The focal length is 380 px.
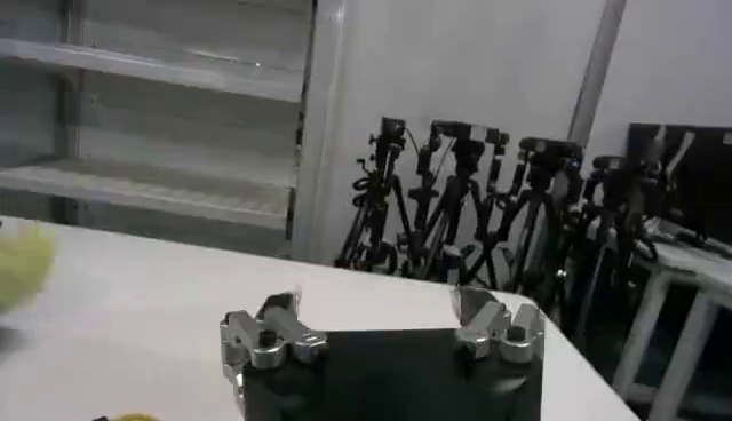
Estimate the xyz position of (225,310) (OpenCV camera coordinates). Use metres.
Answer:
(-0.180, 0.115, 0.469)

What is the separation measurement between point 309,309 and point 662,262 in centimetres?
119.4

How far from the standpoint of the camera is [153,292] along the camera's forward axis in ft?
1.576

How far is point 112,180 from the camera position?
1.191 m

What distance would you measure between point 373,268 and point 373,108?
721 mm

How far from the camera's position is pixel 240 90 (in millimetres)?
1027

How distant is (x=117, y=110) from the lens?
137.3 centimetres

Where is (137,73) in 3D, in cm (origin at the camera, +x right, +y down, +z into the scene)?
(-63.5, -39.2, 102.3)

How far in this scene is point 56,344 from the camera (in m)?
0.361

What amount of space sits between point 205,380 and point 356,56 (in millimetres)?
1410

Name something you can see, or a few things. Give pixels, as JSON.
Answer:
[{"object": "shirt", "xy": [17, 263]}]

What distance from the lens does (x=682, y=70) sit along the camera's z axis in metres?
1.563

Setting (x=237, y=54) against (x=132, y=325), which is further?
(x=237, y=54)

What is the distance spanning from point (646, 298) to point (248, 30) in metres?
1.621

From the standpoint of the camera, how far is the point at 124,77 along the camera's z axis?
134.9cm

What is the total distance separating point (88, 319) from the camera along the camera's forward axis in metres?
0.406

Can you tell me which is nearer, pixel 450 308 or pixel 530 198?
pixel 450 308

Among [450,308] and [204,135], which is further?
[204,135]
